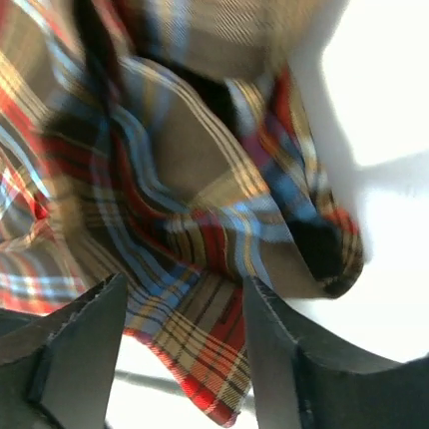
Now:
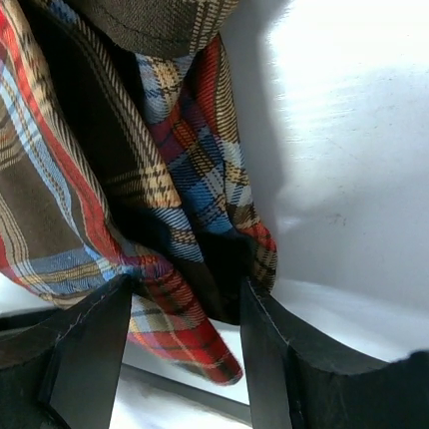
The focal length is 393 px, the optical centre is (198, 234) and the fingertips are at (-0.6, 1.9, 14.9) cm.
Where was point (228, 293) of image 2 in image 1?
[324, 278]
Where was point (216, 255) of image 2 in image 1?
[307, 243]
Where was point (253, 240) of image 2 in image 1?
[337, 226]
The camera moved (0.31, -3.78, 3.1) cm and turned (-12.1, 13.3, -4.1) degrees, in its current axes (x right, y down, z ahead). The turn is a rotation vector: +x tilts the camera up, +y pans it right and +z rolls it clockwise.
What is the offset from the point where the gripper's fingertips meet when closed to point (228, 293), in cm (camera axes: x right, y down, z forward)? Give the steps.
In image 1: (324, 278)
Lens distortion: small
Corrected for the turn = (324, 278) rotated by (12.1, -13.3, 4.1) degrees = (228, 200)
Shift in y = 200 − 293 = -93 px
Pixels from centre = 200 − 234 = -34 px
Depth = (focal length × move down − pixels from centre × move ahead) / shift = (393 × (-3.78) − (-34) × 3.1) / (-93) = (-1485.54 − (-105.4)) / (-93) = -1380.14 / (-93) = 14.8 cm
Right of the camera = (x − centre x) × depth / focal length = (228 − 198) × 14.8 / 393 = 1.1 cm
Down from the camera = (y − centre y) × depth / focal length = (293 − 234) × 14.8 / 393 = 2.2 cm
Offset = (right, down, depth) − fingertips = (1.1, 2.2, 14.8) − (-0.6, 1.9, 14.9) = (1.7, 0.3, -0.1) cm
Would the fingertips close on that exact spot? yes
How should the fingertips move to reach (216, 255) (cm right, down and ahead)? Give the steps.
In image 1: (307, 243)
Lens distortion: small
Corrected for the turn = (307, 243) rotated by (12.1, -13.3, 4.1) degrees = (216, 164)
Shift in y = 164 − 255 = -91 px
Pixels from centre = 164 − 234 = -70 px
Depth = (focal length × move down − pixels from centre × move ahead) / shift = (393 × (-3.78) − (-70) × 3.1) / (-91) = (-1485.54 − (-217)) / (-91) = -1268.54 / (-91) = 13.9 cm
Right of the camera = (x − centre x) × depth / focal length = (216 − 198) × 13.9 / 393 = 0.6 cm
Down from the camera = (y − centre y) × depth / focal length = (255 − 234) × 13.9 / 393 = 0.7 cm
Offset = (right, down, depth) − fingertips = (0.6, 0.7, 13.9) − (-0.6, 1.9, 14.9) = (1.2, -1.2, -1.0) cm
Would the fingertips close on that exact spot? maybe
